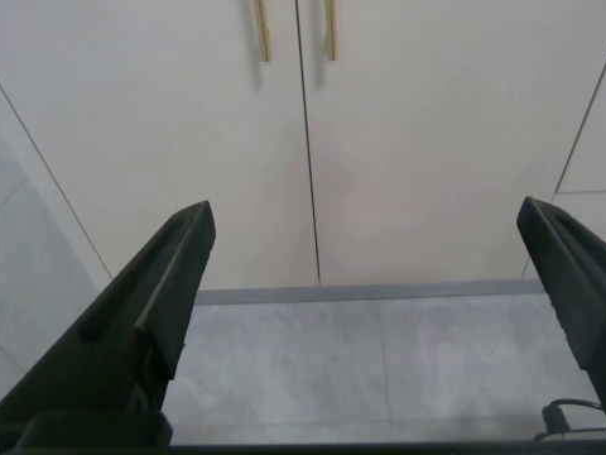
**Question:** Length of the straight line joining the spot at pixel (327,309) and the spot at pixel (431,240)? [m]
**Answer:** 0.306 metres.

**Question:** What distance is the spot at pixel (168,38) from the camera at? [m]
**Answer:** 0.525 metres.

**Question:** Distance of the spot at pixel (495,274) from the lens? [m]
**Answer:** 0.830 metres.

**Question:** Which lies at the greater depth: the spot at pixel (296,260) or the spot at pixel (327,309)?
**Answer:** The spot at pixel (327,309).

